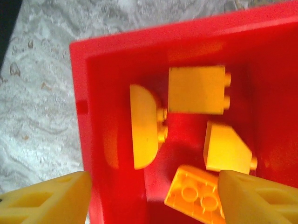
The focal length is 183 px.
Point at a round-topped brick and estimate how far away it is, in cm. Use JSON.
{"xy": [145, 126], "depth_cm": 13.7}
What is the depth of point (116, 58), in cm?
10.2
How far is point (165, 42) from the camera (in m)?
0.09
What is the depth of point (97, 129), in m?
0.10
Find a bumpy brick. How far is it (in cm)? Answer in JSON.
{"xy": [195, 195], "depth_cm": 14.3}
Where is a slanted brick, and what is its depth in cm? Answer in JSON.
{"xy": [227, 148], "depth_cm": 12.6}
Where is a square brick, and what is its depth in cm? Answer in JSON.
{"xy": [198, 89], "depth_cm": 12.6}
